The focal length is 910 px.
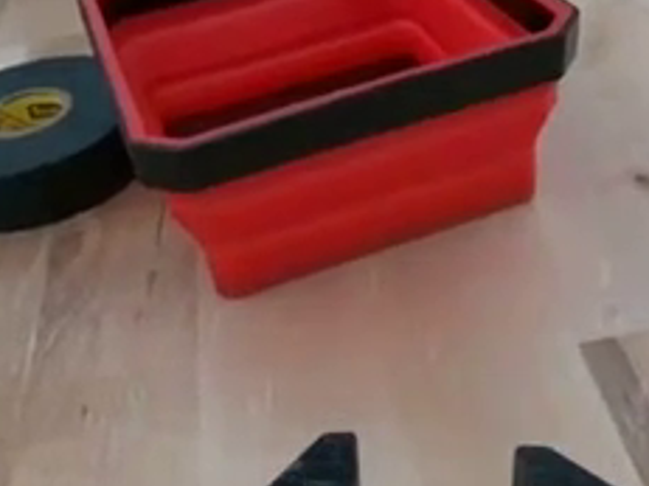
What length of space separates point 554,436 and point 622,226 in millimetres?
76

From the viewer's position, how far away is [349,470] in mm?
93

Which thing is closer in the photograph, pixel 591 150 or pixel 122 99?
pixel 122 99

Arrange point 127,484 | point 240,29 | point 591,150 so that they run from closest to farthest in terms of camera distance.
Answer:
point 127,484 < point 591,150 < point 240,29

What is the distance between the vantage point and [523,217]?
0.251 m

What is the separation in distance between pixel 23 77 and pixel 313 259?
14.2cm

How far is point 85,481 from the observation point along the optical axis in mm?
200

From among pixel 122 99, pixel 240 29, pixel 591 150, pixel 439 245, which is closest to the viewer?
pixel 122 99

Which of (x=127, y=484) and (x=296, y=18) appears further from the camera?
(x=296, y=18)

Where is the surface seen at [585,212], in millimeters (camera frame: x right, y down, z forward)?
(72, -8, 249)

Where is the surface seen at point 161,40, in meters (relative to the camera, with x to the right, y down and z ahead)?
(-0.052, -0.064, 0.298)

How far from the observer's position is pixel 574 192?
0.844ft

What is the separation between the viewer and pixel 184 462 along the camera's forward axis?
20.0 centimetres

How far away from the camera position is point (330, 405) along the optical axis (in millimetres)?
207

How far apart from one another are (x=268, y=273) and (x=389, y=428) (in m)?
0.060

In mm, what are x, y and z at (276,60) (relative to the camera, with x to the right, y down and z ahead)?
(-16, -60, 310)

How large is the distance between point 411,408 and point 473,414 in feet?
0.046

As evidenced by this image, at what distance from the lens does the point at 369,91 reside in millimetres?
211

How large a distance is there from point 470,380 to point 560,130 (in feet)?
0.357

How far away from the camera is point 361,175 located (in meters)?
0.226

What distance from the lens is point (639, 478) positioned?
0.178 metres

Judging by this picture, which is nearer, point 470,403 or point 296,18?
point 470,403

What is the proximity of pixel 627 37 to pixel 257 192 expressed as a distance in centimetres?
17.2
